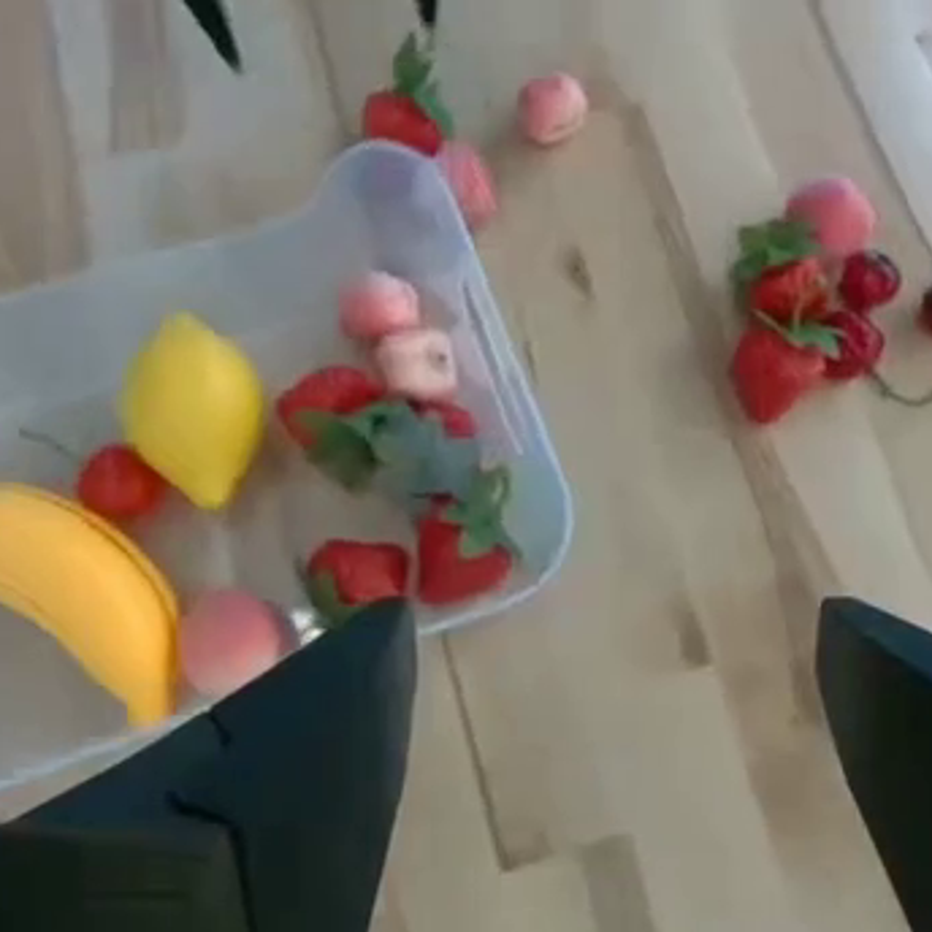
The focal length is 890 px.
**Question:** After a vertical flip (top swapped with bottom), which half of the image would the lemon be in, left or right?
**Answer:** Left.

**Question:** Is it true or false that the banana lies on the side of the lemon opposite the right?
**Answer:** True.

